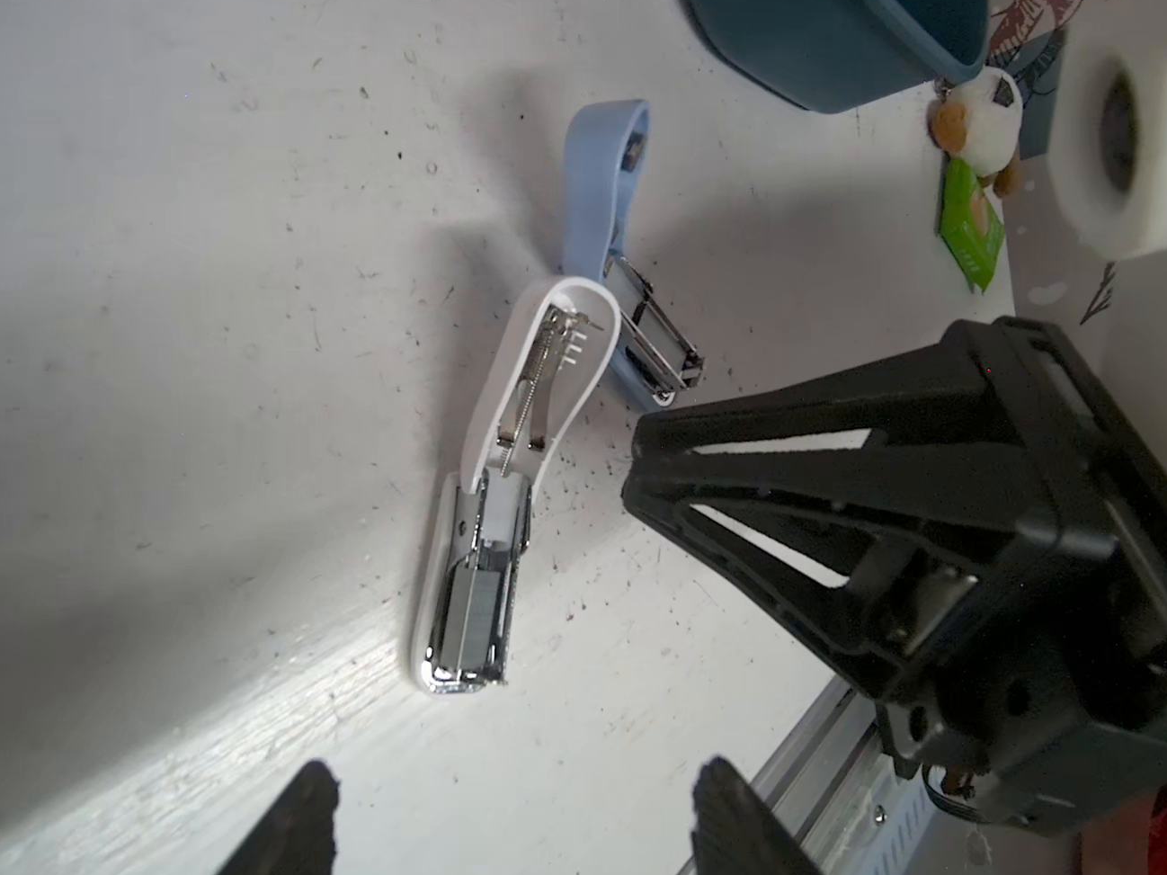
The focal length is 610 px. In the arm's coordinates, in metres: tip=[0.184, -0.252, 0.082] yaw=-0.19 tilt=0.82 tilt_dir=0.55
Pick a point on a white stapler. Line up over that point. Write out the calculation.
White stapler: at (474, 514)
Spot straight below the gripper: (321, 674)
Error right in the image ≈ 0.035 m
Error up in the image ≈ 0.036 m
Image right, in the arm's axes = (cos(yaw), sin(yaw)) = (cos(-0.19), sin(-0.19)) = (0.982, -0.189)
Image up, in the arm's axes = (-sin(yaw), cos(yaw)) = (0.189, 0.982)
Move = error right * image right + error up * image up = 0.035 * (0.982, -0.189) + 0.036 * (0.189, 0.982) = (0.041, 0.029) m
New position = tip + move = (0.184, -0.252) + (0.041, 0.029) = (0.225, -0.223) m
Distance to move = sqrt(0.041^2 + 0.029^2) = 0.050 m
Lined up to begin with (within 0.02 m)? 0.050 >= 0.02, so no
